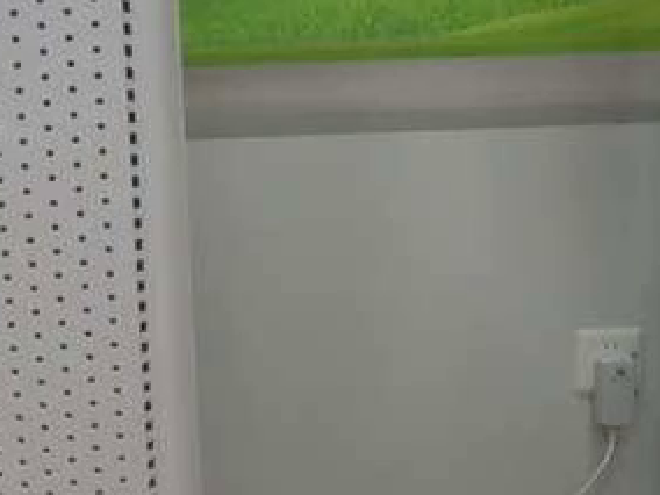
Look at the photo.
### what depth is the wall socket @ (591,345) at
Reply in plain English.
About 119.5 centimeters from the camera.

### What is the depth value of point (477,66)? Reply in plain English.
It's 115.3 centimeters away.

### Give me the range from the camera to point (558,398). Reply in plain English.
Depth: 120.2 centimeters.

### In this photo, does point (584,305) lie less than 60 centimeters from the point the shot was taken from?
No

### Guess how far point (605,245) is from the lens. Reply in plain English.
About 119.0 centimeters.

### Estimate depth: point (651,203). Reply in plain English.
About 119.2 centimeters.

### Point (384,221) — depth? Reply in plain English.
Maybe 115.8 centimeters.

